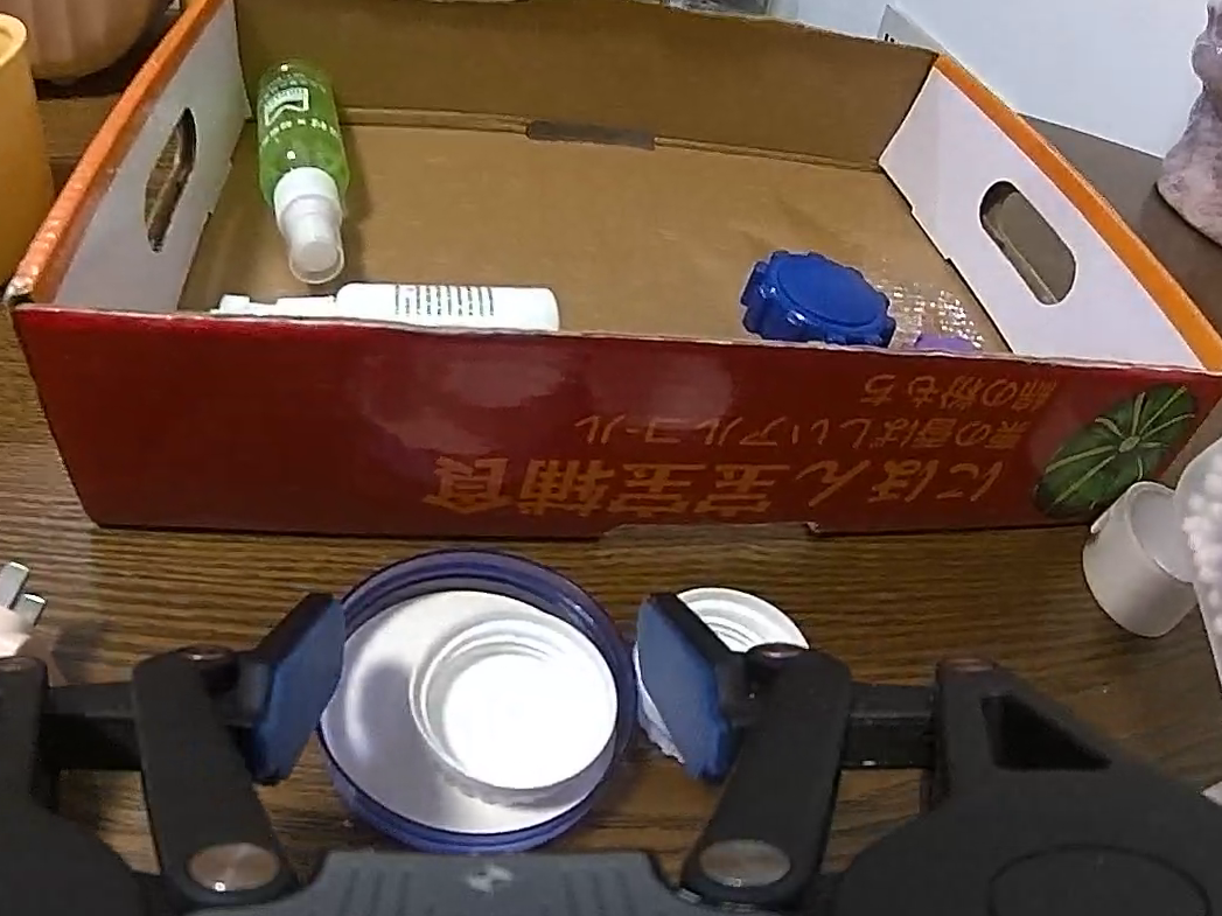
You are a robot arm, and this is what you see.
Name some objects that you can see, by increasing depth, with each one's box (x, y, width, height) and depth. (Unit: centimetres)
- white round lid: [321, 589, 298, 246]; 16.3 cm
- white round lid: [634, 586, 174, 172]; 18.4 cm
- white round lid: [1082, 481, 115, 157]; 20.1 cm
- blue plastic cap: [741, 251, 154, 96]; 27.5 cm
- green bottle: [256, 60, 94, 225]; 28.1 cm

